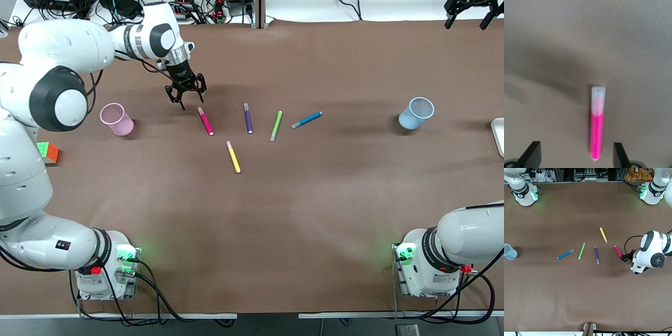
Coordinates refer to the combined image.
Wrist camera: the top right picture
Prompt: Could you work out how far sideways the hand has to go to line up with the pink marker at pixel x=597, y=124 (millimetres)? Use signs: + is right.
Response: 24

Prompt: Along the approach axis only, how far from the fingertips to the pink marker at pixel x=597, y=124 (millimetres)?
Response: 59

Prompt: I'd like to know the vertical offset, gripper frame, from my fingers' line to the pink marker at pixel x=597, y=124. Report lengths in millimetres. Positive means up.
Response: 15

